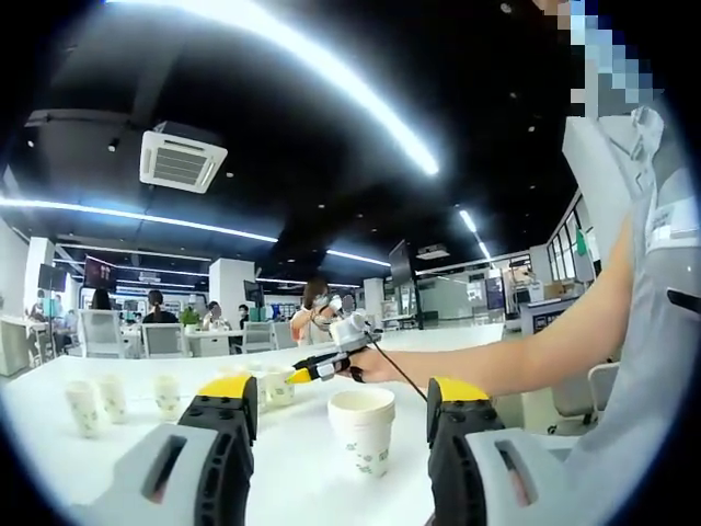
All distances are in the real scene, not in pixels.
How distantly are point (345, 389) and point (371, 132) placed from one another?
7.715ft

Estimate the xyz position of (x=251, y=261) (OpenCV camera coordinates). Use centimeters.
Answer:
(-267.5, -38.6, 599.0)

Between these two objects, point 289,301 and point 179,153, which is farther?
point 289,301

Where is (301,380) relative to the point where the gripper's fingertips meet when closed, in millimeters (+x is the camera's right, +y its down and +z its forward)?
(-86, 150, 278)

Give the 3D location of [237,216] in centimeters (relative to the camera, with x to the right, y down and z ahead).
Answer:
(-182.9, -96.8, 341.0)

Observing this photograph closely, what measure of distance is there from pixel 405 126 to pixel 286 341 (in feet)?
7.428

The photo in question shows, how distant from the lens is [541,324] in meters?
1.961

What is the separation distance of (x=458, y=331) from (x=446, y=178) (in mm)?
2415

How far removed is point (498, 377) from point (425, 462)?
19.0cm

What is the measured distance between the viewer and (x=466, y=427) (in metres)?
0.064

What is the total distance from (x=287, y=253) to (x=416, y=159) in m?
4.012

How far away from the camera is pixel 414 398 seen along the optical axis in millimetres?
434

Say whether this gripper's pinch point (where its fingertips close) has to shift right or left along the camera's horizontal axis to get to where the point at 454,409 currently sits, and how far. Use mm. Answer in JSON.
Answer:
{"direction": "right", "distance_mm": 46}

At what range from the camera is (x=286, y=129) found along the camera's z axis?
1.904m

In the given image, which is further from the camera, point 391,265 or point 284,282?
point 284,282

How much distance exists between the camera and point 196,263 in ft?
17.469

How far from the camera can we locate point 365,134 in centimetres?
209.1

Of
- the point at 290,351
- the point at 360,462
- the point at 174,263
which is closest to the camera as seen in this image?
the point at 360,462

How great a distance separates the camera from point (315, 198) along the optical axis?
10.687 feet

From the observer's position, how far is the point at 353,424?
19.1 cm

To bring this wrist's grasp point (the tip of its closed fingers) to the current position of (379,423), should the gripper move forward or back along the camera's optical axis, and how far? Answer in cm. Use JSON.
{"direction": "forward", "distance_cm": 6.8}

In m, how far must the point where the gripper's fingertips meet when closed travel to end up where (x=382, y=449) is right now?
0.158

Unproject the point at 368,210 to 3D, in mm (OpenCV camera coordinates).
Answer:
(338, -1079, 3769)

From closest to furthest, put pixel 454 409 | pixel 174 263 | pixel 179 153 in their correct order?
1. pixel 454 409
2. pixel 179 153
3. pixel 174 263

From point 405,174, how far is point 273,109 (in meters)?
1.909

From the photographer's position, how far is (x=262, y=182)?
2.685 m

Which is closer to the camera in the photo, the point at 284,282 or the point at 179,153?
the point at 179,153
